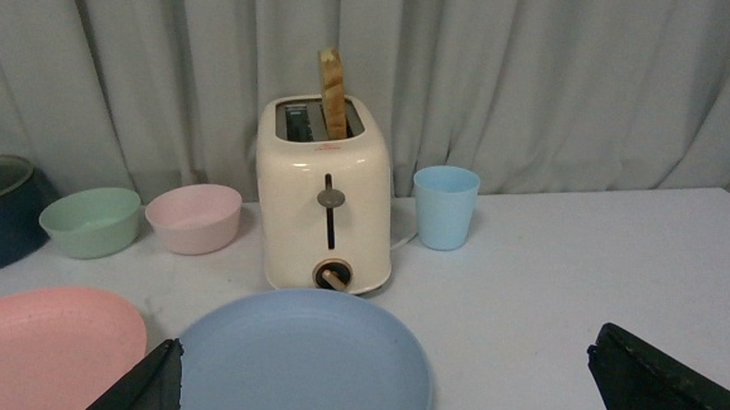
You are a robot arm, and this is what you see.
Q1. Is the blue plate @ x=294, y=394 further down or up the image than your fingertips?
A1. down

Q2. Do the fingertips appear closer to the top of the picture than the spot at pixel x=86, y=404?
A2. yes

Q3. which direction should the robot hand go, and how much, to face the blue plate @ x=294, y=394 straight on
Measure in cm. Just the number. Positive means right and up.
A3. -3.5, -26.1

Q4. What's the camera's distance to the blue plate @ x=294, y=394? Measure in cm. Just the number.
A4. 42.1

